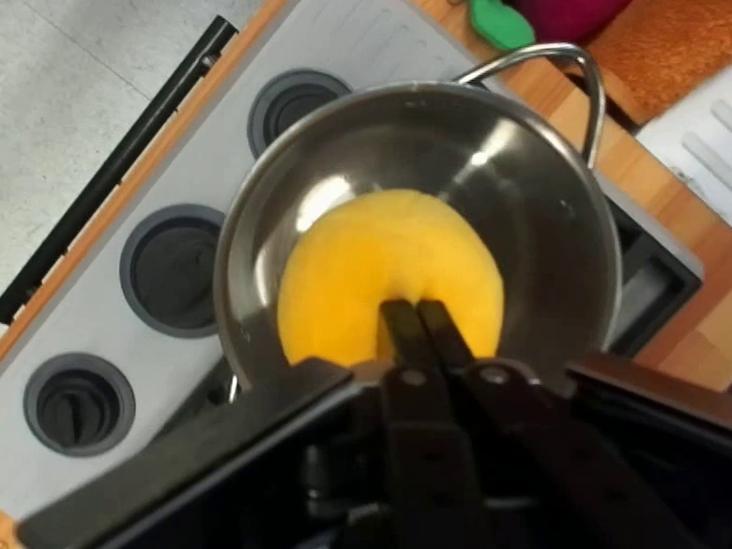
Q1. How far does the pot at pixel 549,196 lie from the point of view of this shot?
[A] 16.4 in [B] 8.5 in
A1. [B]

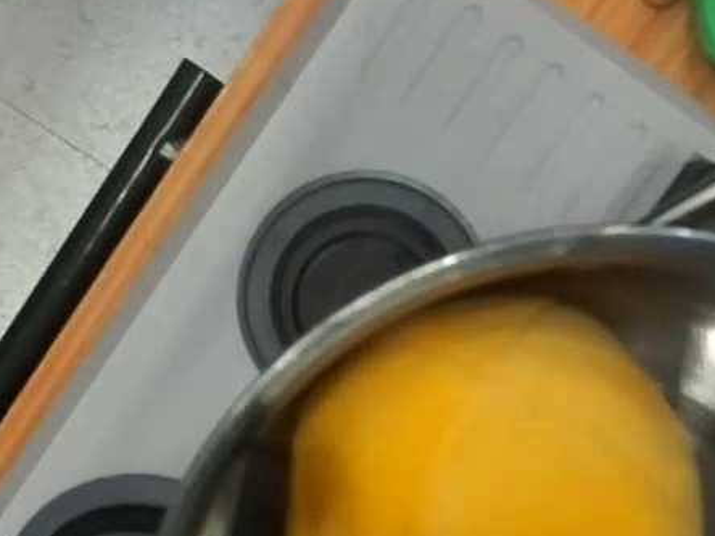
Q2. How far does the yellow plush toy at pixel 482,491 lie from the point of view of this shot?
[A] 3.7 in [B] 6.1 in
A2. [B]

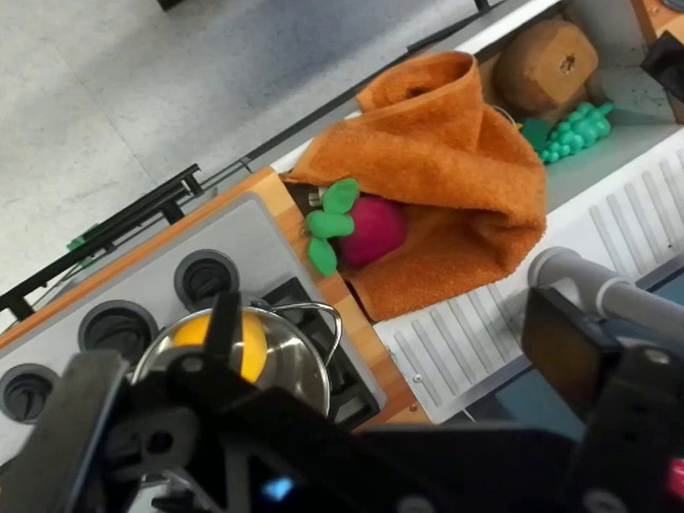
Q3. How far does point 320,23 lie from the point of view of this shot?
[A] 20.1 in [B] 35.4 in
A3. [B]

